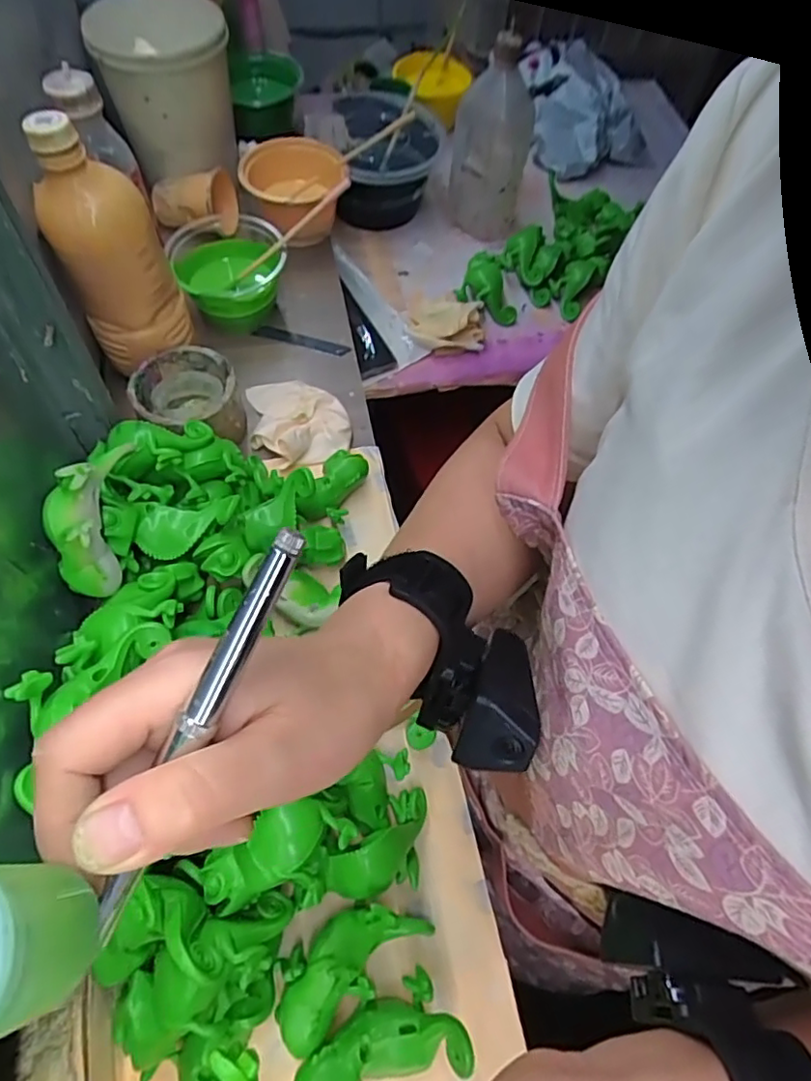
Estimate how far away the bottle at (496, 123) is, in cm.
73.9
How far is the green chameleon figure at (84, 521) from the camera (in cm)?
37.4
